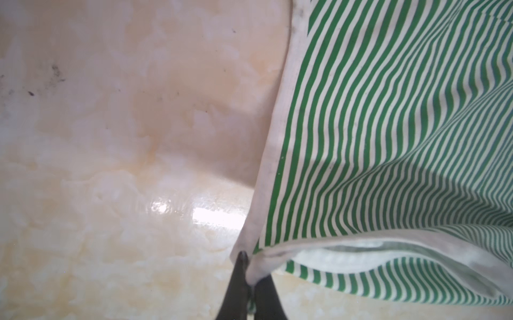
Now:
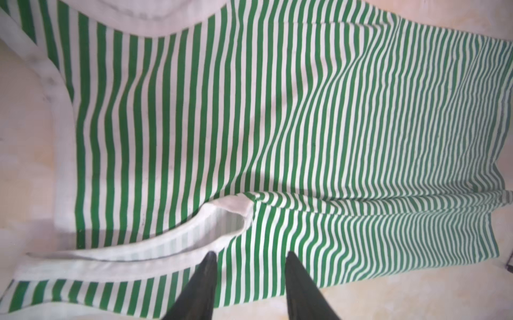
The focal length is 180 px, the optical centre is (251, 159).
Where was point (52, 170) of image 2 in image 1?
[276, 92]
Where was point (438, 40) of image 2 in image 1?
out of view
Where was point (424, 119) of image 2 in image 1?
out of view
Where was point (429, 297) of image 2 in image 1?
out of view
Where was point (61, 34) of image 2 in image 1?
out of view
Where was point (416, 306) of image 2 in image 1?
out of view
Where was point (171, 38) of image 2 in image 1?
out of view
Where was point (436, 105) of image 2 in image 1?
out of view
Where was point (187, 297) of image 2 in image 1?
on the gripper
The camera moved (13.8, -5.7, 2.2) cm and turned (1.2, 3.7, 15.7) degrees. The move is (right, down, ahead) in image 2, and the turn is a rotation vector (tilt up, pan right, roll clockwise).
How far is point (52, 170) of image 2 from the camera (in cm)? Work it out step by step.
Same point in image 1: (276, 92)
Lens distortion: small
With the camera's turn undone = (276, 92) rotated by (-1.2, -3.7, -15.7) degrees = (246, 94)
Parallax in x = 246 − 52 = 194 px
Pixels from centre = 246 − 251 = -5 px
Depth = (focal length × move right − pixels from centre × move ahead) / parallax = (180 × 13.8 − (-5) × 2.2) / 194 = (2484 − (-11)) / 194 = 2495 / 194 = 12.9 cm
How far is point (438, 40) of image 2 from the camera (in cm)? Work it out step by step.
Same point in image 1: out of view, so can't triangulate
Depth ≈ 21.2 cm
